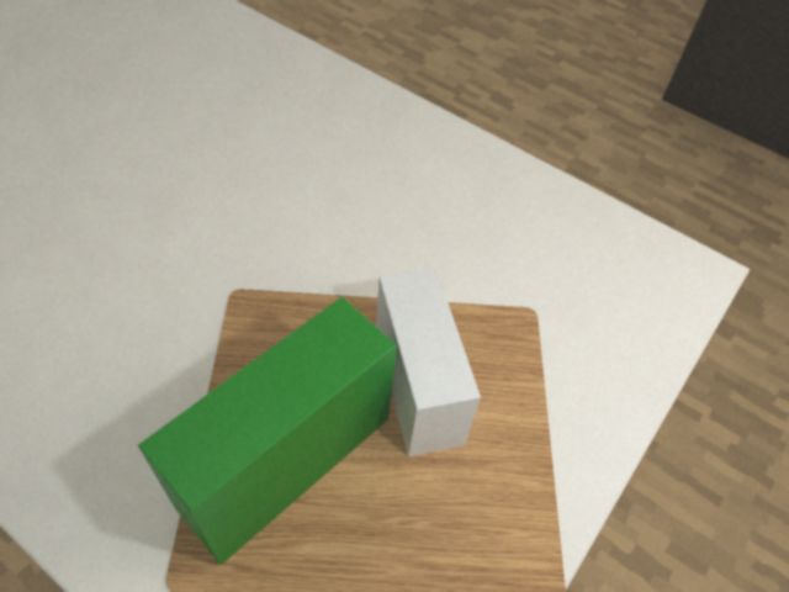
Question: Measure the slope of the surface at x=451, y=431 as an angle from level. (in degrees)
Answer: ~90°

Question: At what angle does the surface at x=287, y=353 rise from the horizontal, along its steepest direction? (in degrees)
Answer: ~0°

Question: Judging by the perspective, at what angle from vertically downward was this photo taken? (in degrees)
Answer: ~36°

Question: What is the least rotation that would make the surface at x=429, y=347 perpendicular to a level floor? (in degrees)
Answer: ~90°

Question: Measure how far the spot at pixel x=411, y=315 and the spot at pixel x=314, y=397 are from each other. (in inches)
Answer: ~4.8 in

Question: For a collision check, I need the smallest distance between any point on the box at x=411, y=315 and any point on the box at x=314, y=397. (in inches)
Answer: ~0.3 in

